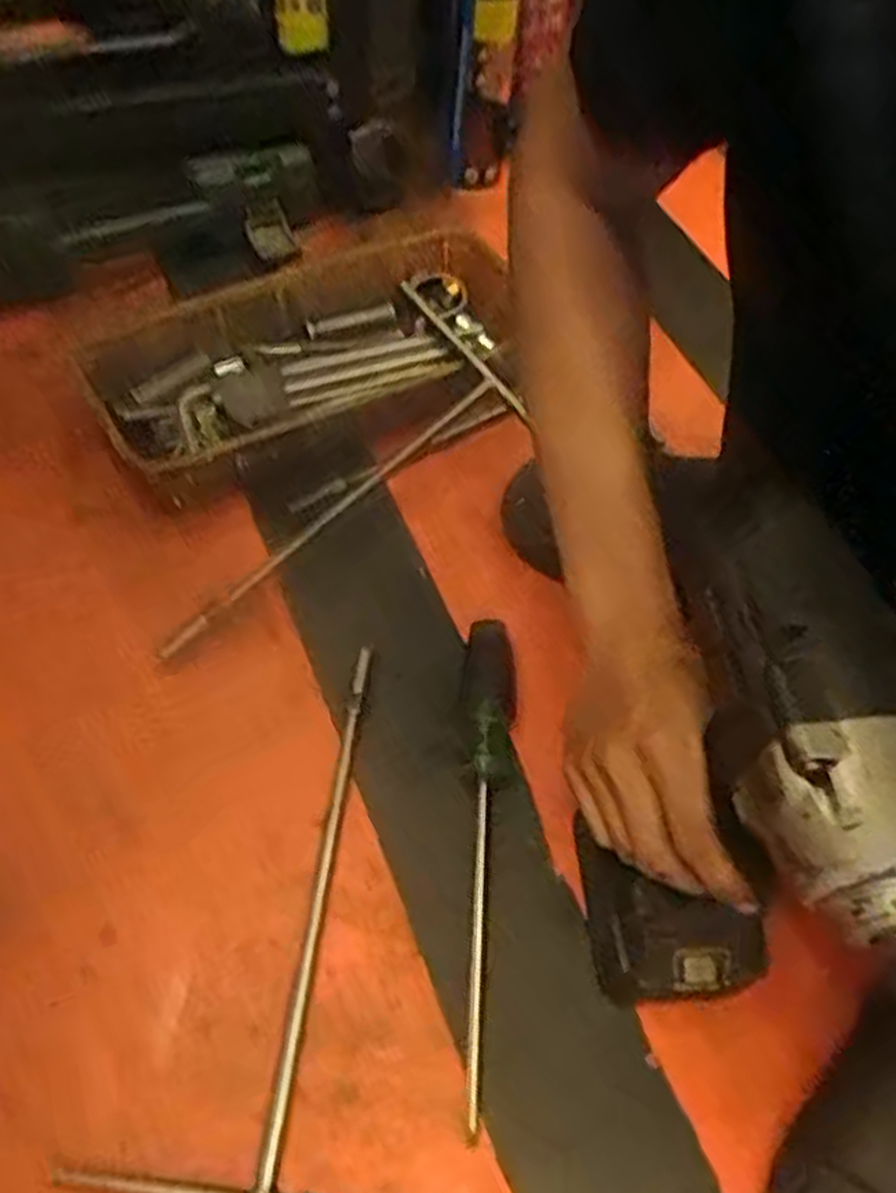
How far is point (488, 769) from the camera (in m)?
0.51
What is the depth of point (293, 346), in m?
0.67
